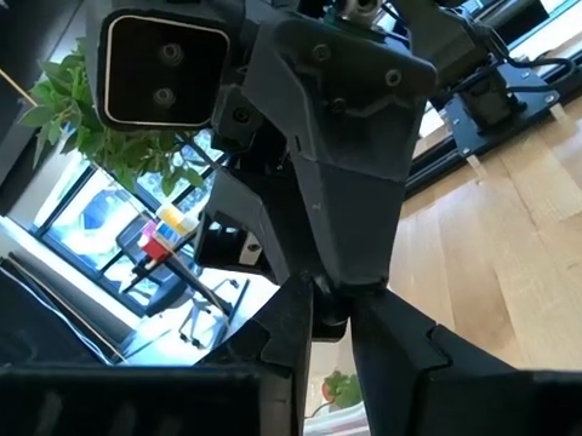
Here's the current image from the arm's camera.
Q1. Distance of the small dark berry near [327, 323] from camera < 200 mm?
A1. Yes

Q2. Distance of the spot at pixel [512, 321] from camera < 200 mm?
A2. No

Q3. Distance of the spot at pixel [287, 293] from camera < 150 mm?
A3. Yes

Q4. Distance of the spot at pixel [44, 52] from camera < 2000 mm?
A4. No

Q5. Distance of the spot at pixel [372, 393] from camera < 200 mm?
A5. Yes

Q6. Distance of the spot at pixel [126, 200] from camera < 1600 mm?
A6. No

